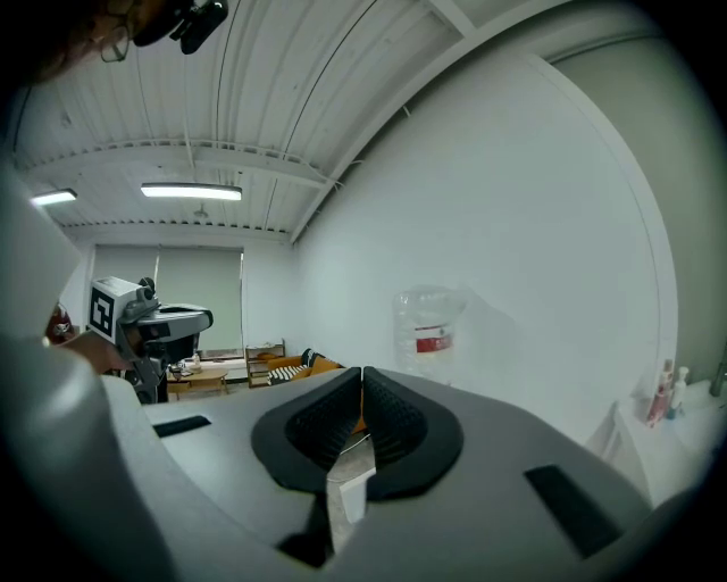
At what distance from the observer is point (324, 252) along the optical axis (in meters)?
1.95

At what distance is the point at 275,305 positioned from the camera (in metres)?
2.68

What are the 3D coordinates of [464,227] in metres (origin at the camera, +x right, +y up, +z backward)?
(0.451, 0.273, -0.705)

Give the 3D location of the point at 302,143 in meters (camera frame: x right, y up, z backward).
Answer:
(-0.575, 1.307, -1.241)

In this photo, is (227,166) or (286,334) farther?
(286,334)

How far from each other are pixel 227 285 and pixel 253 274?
0.49 metres

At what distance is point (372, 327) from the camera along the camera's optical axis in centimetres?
123.3

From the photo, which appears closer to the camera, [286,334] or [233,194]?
[233,194]

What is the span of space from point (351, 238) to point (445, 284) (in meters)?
0.96

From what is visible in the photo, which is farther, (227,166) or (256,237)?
(256,237)

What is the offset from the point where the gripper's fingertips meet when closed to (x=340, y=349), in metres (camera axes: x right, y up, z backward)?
(-0.244, -0.556, -1.505)

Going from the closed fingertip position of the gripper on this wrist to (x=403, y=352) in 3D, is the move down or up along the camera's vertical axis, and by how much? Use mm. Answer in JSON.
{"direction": "down", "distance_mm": 200}

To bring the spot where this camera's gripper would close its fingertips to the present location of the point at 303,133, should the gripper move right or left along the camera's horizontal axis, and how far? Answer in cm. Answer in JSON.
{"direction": "left", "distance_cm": 52.8}

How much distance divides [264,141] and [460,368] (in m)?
2.19

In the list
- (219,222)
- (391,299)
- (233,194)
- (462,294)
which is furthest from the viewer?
(219,222)

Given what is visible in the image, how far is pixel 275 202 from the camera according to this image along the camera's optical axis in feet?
6.69

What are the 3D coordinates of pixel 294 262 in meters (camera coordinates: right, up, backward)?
(-1.297, 0.462, -2.980)

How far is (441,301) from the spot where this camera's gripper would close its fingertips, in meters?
0.57

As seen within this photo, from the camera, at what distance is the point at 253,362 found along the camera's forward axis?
229.3 centimetres

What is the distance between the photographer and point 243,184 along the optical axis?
1575 mm

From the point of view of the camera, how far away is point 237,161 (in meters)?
1.13

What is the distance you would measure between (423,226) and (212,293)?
318.3 cm

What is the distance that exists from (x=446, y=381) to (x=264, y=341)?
2.78 meters

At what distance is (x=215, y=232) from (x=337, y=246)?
2342 mm

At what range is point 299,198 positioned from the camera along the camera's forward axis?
6.705 ft

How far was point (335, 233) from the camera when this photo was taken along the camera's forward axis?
1725 mm

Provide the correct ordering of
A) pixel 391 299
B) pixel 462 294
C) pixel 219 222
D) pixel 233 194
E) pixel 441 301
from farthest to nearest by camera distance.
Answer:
1. pixel 219 222
2. pixel 233 194
3. pixel 391 299
4. pixel 462 294
5. pixel 441 301
